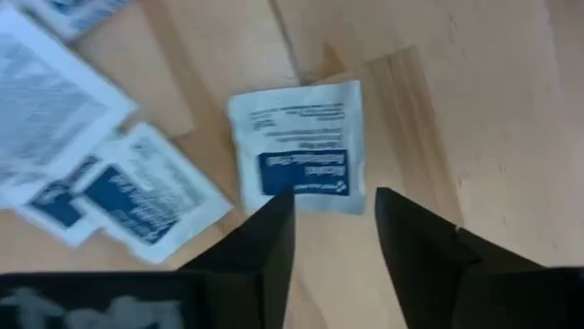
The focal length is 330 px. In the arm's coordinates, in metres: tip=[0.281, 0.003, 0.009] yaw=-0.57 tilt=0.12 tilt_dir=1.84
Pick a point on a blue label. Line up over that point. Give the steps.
Blue label: at (301, 159)
Going straight down, the gripper lands at: (344, 185)
Error right in the picture ≈ -0.016 m
Error up in the picture ≈ 0.011 m
Picture right, in the arm's axes = (cos(yaw), sin(yaw)) = (cos(-0.57), sin(-0.57)) = (0.842, -0.540)
Picture up, in the arm's axes = (-sin(yaw), cos(yaw)) = (0.540, 0.842)
Move = error right × picture right + error up × picture up = -0.016 × (0.842, -0.540) + 0.011 × (0.540, 0.842) = (-0.008, 0.018) m
Goal = tip + move = (0.281, 0.003) + (-0.008, 0.018) = (0.273, 0.021) m
Distance to move = √((-0.008)² + 0.018²) = 0.01970 m
Lined up before moving (within 0.02 m)? 0.01970 < 0.02, so yes
